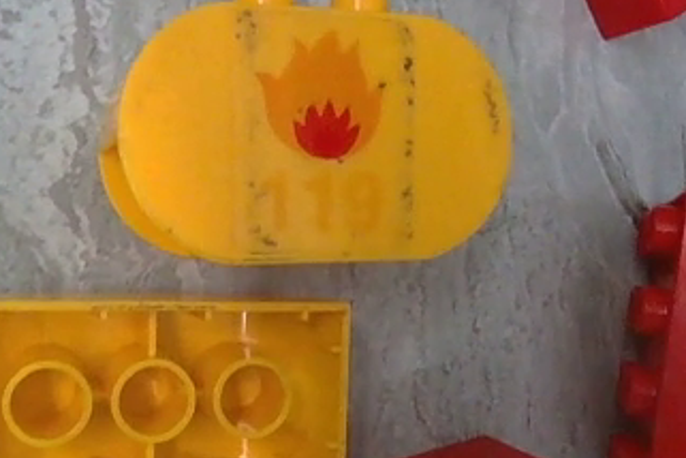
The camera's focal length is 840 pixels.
<question>Left or right: which way does the upside-down yellow lego at [144, 403] travel to reach the rounded yellow flame-marked lego at [313, 135] in this shot?</question>
<answer>right</answer>
<question>Image-space vertical direction needed to move the rounded yellow flame-marked lego at [313, 135] onto the upside-down yellow lego at [144, 403]: up or down?</question>
<answer>down</answer>
<question>Compared with 54 mm, is the rounded yellow flame-marked lego at [313, 135] wider? Reply YES or NO.</question>
<answer>NO</answer>
